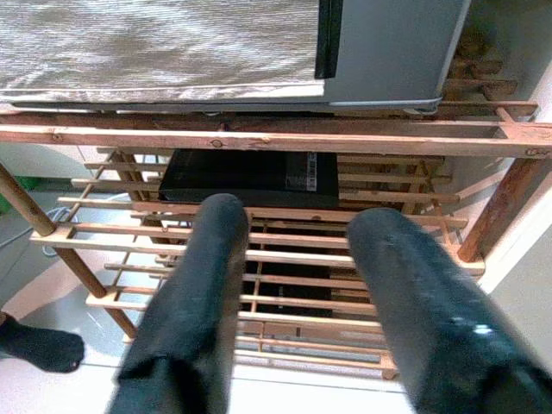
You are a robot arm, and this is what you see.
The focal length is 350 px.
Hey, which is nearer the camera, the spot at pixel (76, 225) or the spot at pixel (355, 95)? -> the spot at pixel (355, 95)
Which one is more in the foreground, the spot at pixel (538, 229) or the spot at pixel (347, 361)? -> the spot at pixel (538, 229)
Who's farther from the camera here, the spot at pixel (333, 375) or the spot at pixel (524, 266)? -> the spot at pixel (333, 375)
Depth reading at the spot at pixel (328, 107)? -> 319mm
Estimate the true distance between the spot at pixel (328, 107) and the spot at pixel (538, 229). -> 255mm
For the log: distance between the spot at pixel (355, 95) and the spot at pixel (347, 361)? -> 656mm
